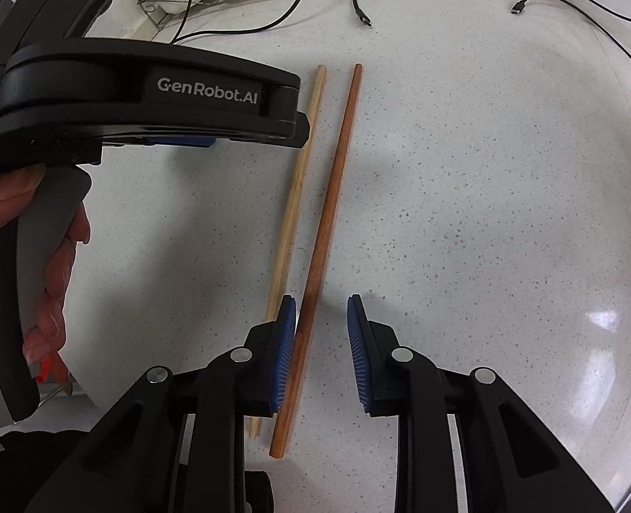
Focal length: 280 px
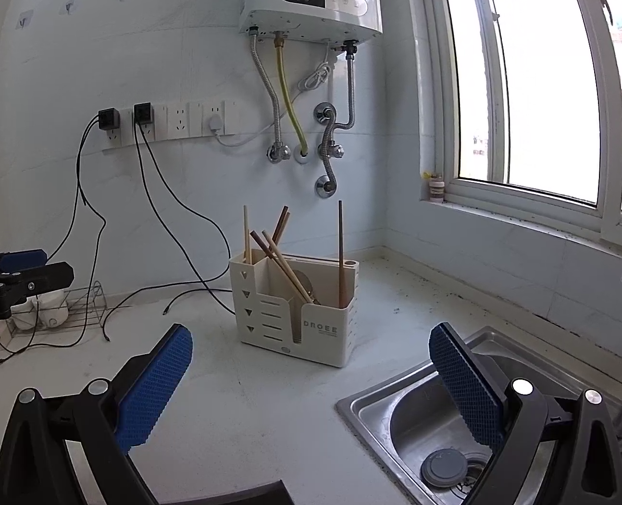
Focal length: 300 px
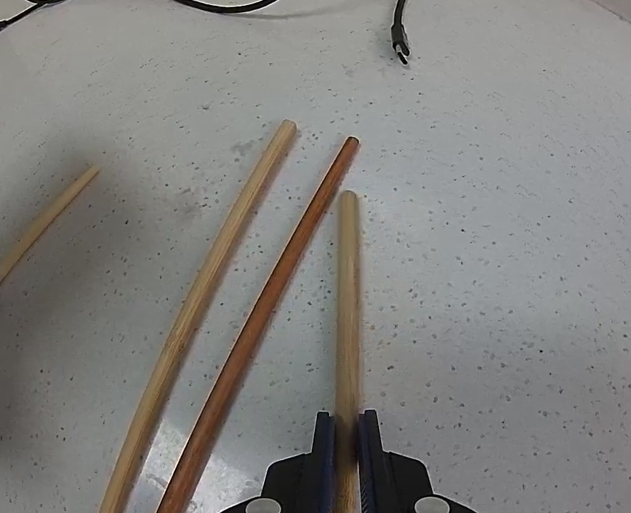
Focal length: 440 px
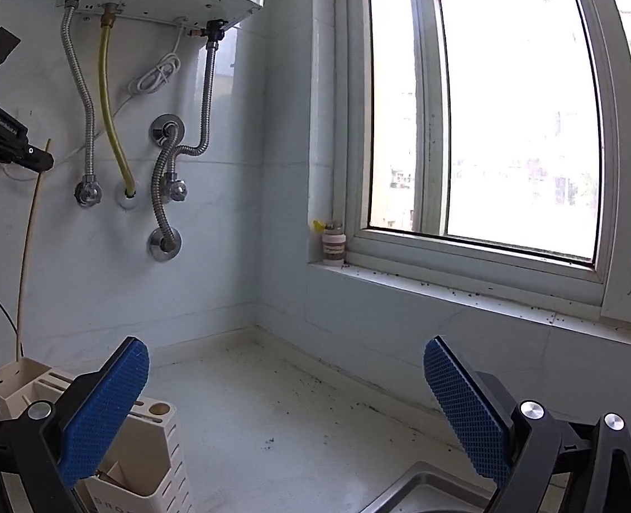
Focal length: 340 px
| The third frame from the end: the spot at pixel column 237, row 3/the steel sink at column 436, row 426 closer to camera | the steel sink at column 436, row 426 |
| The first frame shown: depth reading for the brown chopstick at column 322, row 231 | 14.1 cm |
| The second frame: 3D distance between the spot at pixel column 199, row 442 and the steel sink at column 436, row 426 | 35.5 cm |
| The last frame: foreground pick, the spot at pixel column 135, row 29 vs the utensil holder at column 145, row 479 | the utensil holder at column 145, row 479 |
